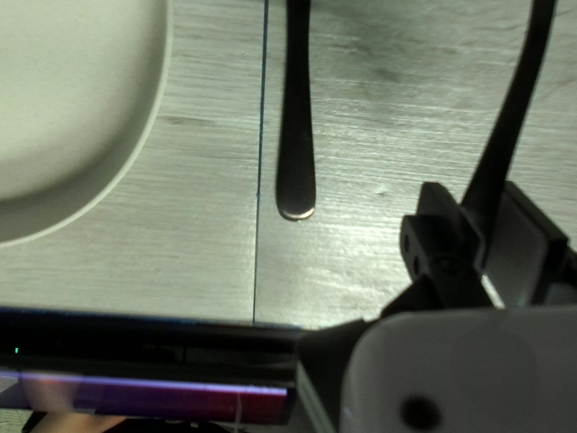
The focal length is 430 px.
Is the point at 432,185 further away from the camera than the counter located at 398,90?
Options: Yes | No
No
